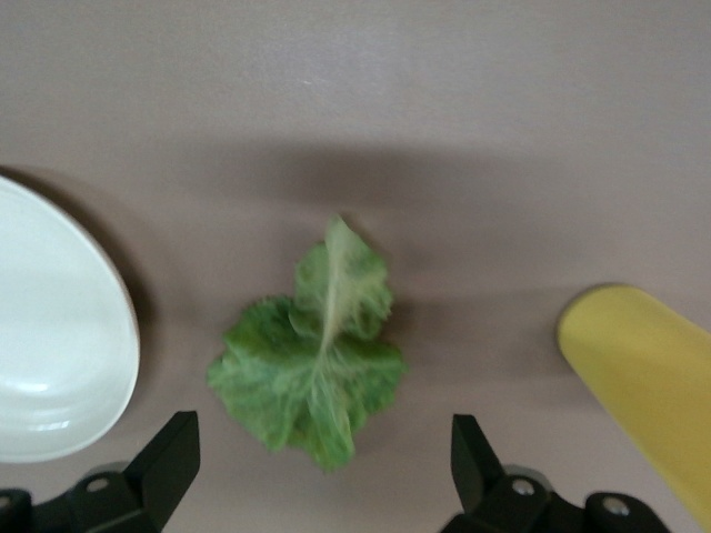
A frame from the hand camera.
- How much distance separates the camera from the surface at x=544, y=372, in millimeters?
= 284
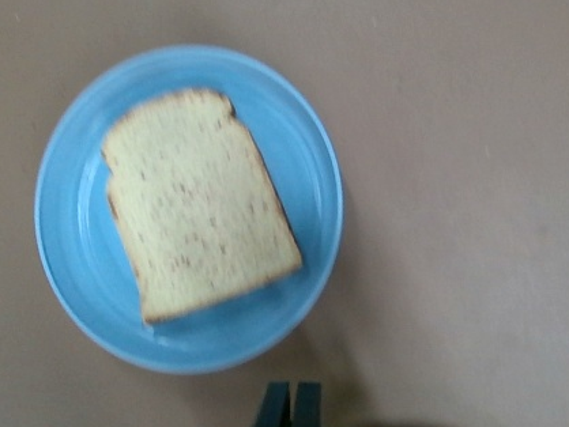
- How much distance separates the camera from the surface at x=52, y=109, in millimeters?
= 378
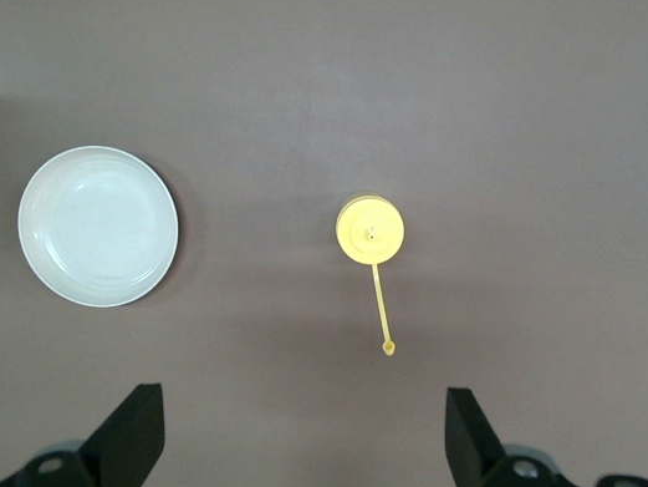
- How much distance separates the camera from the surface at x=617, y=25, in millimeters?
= 557
